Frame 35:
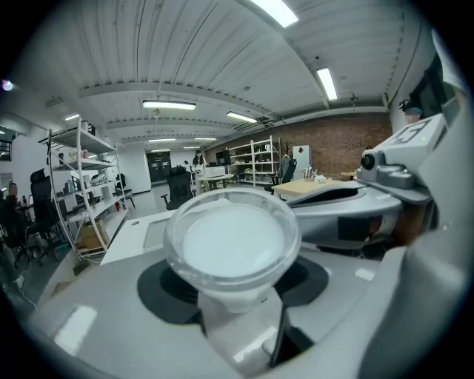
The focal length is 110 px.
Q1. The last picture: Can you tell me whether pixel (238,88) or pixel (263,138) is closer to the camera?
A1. pixel (238,88)

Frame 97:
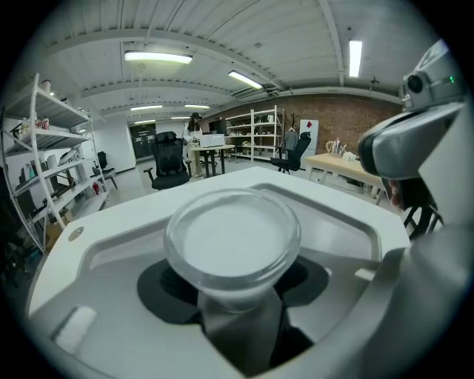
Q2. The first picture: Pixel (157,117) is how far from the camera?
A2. 1.81 m

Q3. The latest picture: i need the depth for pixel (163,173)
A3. 1.12 m

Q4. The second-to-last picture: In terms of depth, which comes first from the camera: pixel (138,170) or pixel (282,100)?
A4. pixel (282,100)

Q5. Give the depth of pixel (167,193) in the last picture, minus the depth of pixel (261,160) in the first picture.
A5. -3.29 m

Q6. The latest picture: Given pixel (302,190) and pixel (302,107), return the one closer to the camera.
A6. pixel (302,190)

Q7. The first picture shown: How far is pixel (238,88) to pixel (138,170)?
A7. 4.43 m

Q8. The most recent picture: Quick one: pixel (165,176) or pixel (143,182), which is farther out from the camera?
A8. pixel (143,182)

